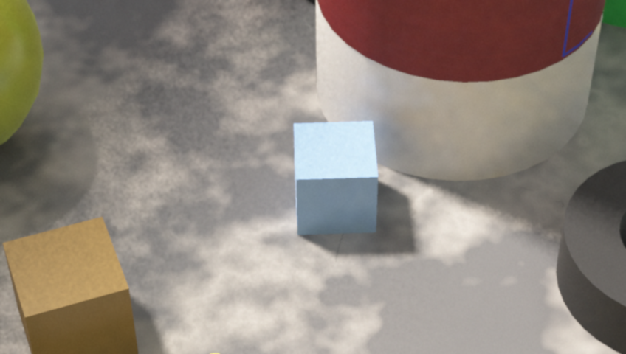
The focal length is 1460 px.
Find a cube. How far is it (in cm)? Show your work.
Location: (71, 291)
Edge pixels: (18, 311), (126, 283)
Apparent size = sqrt((126 - 18)^2 + (311 - 283)^2) = 112 px
Physical size: about 2.9 cm
Distance = focal length * physical size / apparent size = 1460 * 2.9 / 112 = 37.8 cm
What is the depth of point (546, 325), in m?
0.406
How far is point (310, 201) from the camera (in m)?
0.421
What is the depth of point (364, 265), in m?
0.422
